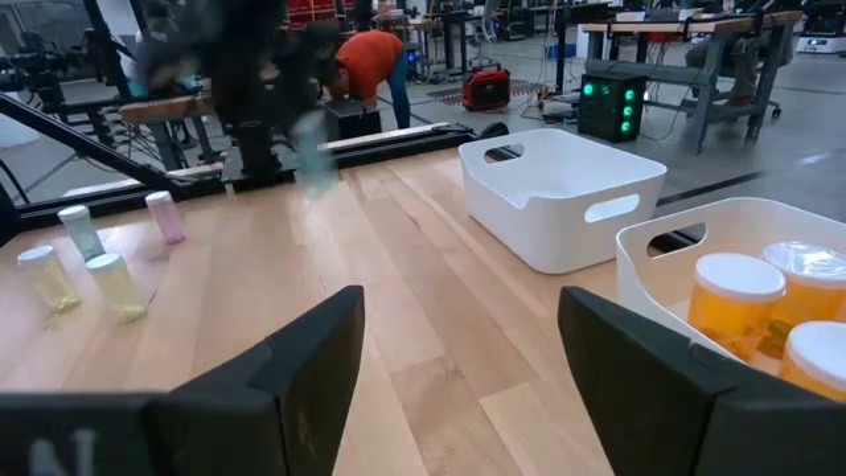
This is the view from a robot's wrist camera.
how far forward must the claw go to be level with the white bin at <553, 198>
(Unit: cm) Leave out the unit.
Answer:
24.4
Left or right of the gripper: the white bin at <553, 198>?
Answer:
right
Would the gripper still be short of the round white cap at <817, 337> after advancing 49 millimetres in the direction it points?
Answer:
Yes
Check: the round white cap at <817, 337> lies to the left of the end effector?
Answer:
No
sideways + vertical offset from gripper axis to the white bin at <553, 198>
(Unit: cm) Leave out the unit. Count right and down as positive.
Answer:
9.6, 3.6
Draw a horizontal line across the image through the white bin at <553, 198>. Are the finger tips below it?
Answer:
Yes
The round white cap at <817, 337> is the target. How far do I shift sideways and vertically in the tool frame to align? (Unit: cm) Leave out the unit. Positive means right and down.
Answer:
19.0, 6.7
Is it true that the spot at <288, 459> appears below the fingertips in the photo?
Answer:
Yes
